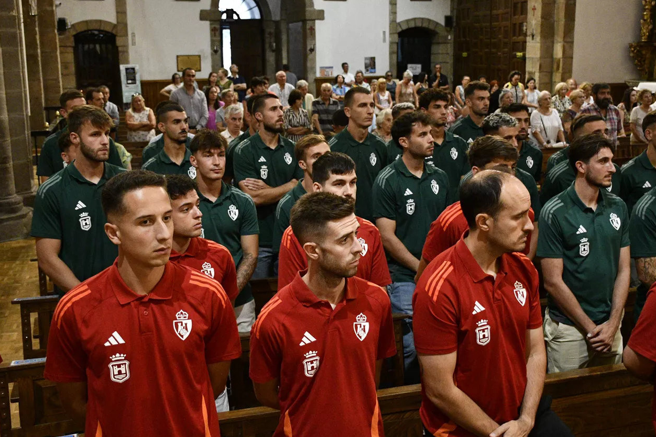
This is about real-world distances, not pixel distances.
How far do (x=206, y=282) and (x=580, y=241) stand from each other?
2080 millimetres

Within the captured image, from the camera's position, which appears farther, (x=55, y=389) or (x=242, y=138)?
(x=242, y=138)

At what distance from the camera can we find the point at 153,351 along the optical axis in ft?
7.58

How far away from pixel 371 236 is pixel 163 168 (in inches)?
84.5

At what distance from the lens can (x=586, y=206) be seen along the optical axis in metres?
3.69

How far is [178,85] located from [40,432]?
11.3 m

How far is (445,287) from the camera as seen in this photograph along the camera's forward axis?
2532 millimetres

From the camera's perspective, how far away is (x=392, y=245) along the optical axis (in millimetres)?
4268

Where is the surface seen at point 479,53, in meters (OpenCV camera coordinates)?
(4.23, -4.63, 19.89)

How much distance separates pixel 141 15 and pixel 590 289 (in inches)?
640

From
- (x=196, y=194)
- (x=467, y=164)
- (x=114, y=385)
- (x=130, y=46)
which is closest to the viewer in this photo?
(x=114, y=385)

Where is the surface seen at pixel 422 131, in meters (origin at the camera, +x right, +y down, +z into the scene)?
(0.59, -0.55, 4.47)

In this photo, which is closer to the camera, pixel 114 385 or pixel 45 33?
pixel 114 385

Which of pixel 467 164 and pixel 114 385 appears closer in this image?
pixel 114 385

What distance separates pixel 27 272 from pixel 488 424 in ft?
20.2

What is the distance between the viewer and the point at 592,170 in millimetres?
3696

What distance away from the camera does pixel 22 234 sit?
8.86 meters

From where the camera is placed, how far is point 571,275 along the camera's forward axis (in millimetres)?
3688

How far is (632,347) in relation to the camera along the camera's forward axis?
2.65 m

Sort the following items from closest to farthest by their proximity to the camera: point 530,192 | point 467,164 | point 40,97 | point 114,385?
point 114,385
point 530,192
point 467,164
point 40,97

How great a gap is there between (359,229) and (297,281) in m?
0.90

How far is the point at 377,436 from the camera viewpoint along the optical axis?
2.50 metres

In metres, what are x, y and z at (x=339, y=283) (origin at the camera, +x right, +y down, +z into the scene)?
(0.04, 0.23, 2.53)
